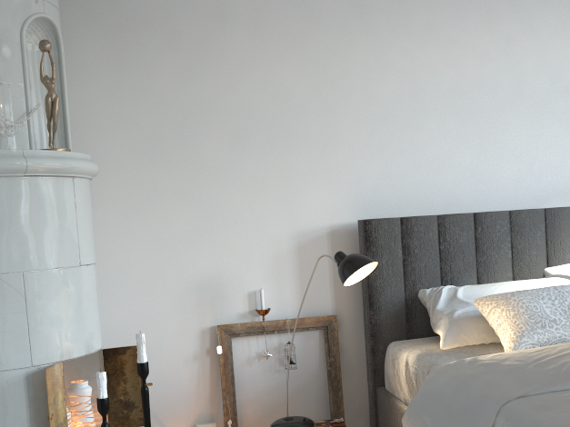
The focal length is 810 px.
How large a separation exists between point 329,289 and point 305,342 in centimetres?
26

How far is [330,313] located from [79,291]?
1.18 meters

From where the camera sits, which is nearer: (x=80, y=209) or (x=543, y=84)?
(x=80, y=209)

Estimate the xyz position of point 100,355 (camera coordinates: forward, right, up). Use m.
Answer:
(3.03, -0.69, -0.53)

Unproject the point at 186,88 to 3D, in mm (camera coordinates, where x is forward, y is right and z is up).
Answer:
(3518, -415, 529)

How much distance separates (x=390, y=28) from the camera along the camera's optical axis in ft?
11.9

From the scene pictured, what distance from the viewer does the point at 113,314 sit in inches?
136

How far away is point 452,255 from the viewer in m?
3.49

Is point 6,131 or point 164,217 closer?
point 6,131

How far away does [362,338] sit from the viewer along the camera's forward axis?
3.60m

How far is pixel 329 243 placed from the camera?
11.8 ft

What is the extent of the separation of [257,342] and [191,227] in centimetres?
58

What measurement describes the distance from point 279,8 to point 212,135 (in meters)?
0.63

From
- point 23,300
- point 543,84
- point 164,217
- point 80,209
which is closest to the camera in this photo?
point 23,300

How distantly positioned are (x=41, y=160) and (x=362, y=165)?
1.45 meters

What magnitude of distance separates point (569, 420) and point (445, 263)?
5.33ft

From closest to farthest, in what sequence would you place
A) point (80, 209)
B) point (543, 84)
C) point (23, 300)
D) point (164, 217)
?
point (23, 300), point (80, 209), point (164, 217), point (543, 84)

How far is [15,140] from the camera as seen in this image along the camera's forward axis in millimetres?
2774

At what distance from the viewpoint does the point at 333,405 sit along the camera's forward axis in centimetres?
352

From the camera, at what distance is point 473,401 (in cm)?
230

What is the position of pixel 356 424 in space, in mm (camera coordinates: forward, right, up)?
(3587, 324, -958)

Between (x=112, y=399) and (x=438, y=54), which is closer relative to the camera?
(x=112, y=399)

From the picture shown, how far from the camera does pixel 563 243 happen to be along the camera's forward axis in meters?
3.56
